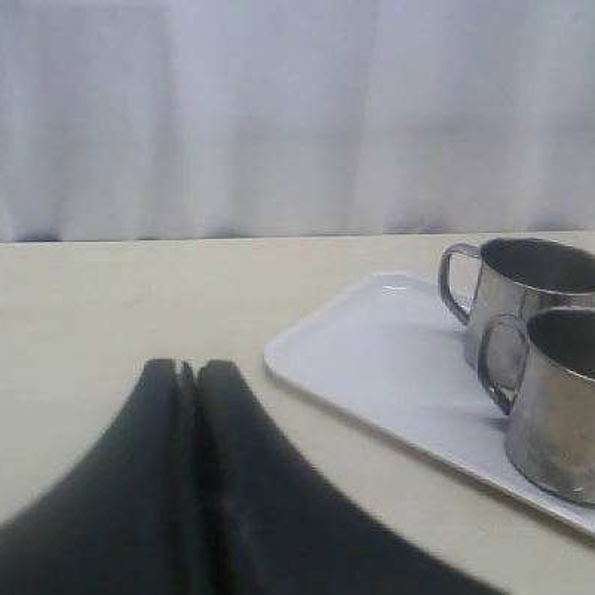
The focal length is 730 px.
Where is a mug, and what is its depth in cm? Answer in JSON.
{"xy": [592, 410], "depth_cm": 38.2}
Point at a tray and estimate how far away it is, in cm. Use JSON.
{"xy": [377, 352], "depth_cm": 54.2}
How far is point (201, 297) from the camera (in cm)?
62.2
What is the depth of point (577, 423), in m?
0.390
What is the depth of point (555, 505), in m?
0.406
